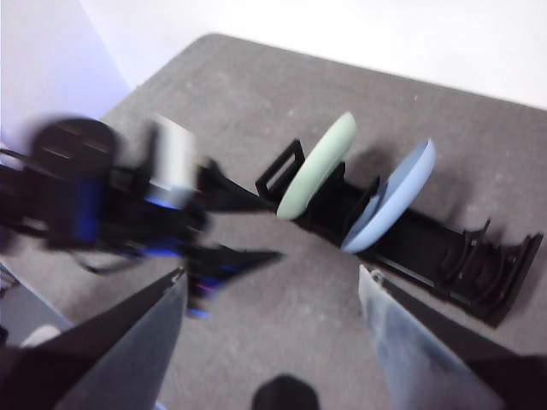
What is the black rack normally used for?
Holding dishes upright
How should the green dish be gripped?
Gently, by its rim
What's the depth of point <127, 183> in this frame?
0.332 meters
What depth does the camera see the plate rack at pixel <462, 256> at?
0.559 meters
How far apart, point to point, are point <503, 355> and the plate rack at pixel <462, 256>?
0.531 meters
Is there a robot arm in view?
Yes, a robot arm is visible on the left.
